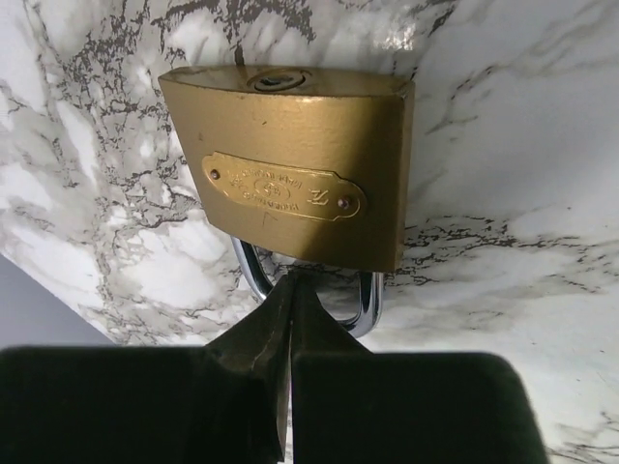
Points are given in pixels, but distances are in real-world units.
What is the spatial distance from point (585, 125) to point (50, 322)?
17.56 inches

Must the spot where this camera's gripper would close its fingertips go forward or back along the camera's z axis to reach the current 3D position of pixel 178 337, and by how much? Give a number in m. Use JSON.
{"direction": "forward", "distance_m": 0.113}

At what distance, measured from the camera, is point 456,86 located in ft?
0.261

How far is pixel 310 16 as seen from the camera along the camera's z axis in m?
0.084

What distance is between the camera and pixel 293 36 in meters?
0.089

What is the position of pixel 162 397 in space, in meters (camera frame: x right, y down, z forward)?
(-0.012, 0.013, 0.031)

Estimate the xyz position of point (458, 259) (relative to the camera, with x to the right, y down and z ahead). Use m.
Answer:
(0.042, 0.007, 0.109)

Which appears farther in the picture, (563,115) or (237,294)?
(237,294)

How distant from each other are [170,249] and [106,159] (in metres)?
0.050

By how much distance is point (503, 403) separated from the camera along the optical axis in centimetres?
3.1

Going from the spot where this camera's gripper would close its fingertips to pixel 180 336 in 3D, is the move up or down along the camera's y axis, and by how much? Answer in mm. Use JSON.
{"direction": "down", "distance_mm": 50}

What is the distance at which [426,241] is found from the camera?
0.110m

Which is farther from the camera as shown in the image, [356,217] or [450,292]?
[450,292]

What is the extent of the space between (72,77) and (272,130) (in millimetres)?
97

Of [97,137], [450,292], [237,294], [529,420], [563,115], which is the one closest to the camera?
[529,420]

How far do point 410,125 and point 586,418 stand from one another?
0.398ft

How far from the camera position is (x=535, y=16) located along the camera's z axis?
0.218ft

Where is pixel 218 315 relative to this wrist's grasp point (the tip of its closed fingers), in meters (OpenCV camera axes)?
(-0.045, 0.025, 0.059)

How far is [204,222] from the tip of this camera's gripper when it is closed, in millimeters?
46

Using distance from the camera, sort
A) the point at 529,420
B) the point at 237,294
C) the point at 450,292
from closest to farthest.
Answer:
the point at 529,420, the point at 450,292, the point at 237,294

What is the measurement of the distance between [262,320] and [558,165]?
77 mm

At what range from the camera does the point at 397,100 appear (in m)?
0.072

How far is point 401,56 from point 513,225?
49 mm

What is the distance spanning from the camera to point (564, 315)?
0.105m

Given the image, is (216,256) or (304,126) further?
(216,256)

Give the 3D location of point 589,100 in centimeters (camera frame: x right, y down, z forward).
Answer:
(5.2, -2.6, 7.1)

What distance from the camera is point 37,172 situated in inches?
7.74
